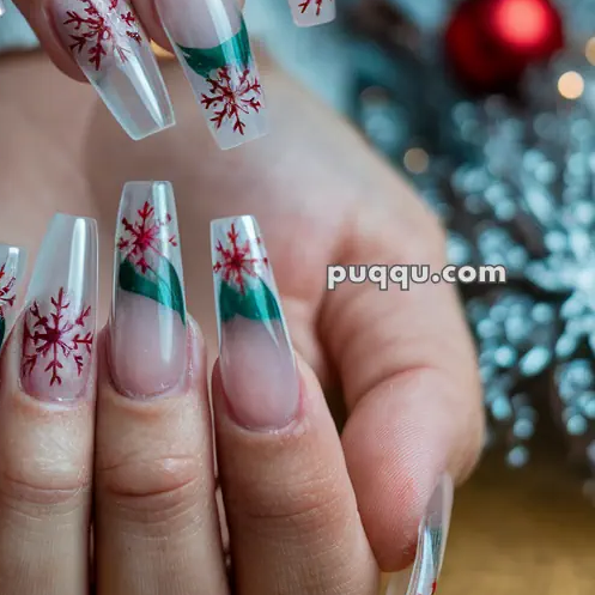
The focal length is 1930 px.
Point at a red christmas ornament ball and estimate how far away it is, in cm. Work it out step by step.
Pixel: (501, 35)
Edge pixels: (450, 68), (551, 0)
Size in pixels = sqrt((551 - 450)^2 + (68 - 0)^2) = 122 px
Real size: about 2.8 cm
Distance = focal length * real size / size in pixels = 1930 * 2.8 / 122 = 44.3 cm
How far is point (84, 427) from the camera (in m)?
0.312
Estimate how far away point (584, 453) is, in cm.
36.7
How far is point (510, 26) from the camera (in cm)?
44.4
